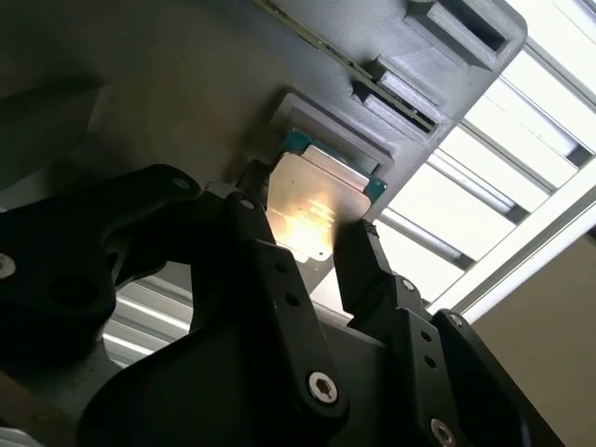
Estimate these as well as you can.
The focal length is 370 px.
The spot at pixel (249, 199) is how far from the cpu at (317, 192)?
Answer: 37 millimeters.
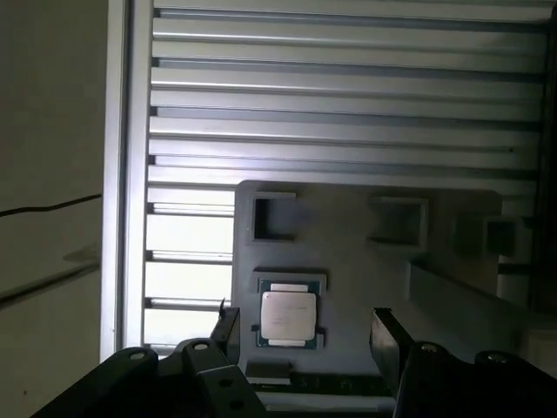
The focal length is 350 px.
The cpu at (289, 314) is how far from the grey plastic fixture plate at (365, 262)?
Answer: 74 millimeters.
